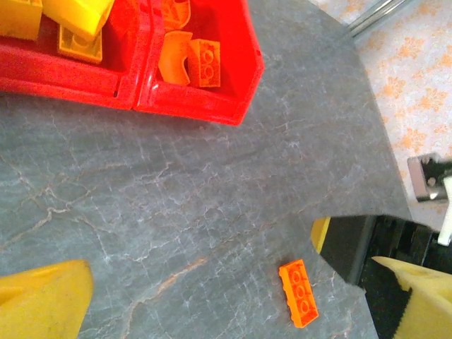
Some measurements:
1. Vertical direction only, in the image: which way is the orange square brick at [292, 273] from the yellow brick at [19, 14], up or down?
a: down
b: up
a
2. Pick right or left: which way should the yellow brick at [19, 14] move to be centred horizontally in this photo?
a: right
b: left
a
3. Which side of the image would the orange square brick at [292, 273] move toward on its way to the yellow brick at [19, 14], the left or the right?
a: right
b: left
b
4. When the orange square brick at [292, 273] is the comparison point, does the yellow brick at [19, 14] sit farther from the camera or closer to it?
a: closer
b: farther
a
